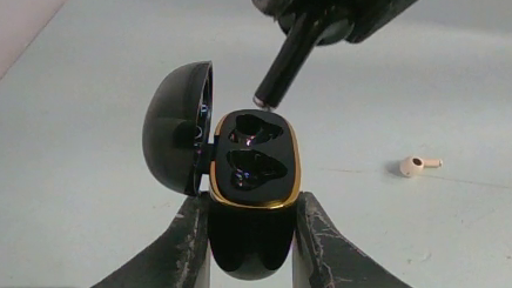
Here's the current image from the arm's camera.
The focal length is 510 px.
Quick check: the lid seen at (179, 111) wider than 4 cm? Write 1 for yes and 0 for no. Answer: 0
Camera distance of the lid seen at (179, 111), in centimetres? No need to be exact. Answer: 12
